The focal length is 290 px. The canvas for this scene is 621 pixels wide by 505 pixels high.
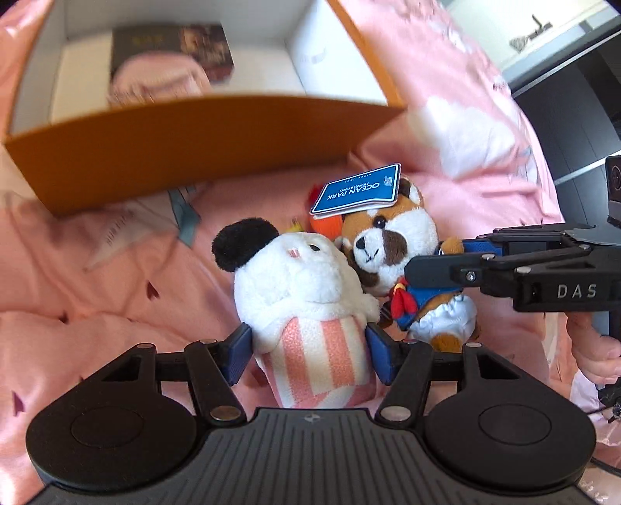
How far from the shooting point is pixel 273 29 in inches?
10.77

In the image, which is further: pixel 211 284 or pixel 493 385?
pixel 211 284

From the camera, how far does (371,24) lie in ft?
0.962

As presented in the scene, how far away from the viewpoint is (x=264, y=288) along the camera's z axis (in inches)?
5.24

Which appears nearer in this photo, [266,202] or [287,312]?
[287,312]

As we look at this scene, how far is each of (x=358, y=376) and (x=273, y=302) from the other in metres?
0.051

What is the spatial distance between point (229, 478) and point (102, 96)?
263 millimetres

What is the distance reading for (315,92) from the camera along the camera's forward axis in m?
0.287

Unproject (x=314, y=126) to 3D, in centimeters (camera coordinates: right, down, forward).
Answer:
(0.2, -9.7, 19.5)

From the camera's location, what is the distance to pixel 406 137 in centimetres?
27.4

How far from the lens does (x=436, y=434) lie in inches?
1.98

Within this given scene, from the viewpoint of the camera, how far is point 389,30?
0.297 m

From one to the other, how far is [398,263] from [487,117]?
0.940ft

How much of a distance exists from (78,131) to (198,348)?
0.388ft

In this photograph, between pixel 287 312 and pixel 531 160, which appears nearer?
pixel 287 312

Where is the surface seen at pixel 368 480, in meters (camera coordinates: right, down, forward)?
(0.010, 0.040, 0.041)

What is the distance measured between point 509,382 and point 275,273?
0.105 metres

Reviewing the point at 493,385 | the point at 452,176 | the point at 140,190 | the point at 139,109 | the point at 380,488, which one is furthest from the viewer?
the point at 452,176

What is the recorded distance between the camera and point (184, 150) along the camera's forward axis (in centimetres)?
16.1

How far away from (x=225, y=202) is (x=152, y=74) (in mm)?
124

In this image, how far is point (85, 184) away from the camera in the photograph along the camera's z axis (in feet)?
0.456

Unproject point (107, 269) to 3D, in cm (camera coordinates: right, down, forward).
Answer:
(-14.5, 0.6, 17.0)

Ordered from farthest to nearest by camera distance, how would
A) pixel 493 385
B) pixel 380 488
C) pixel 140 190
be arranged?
1. pixel 140 190
2. pixel 493 385
3. pixel 380 488
